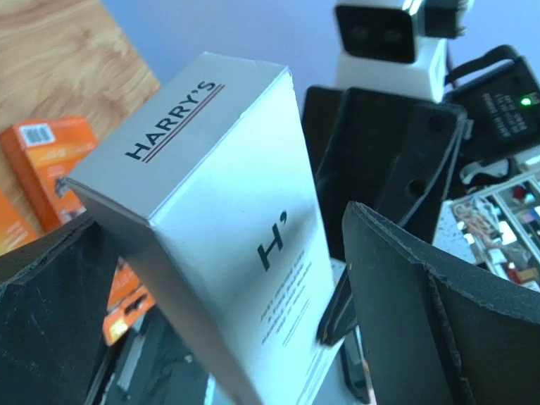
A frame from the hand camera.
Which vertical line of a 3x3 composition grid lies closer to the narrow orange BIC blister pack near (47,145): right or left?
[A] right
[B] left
B
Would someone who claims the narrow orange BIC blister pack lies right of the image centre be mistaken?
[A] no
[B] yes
B
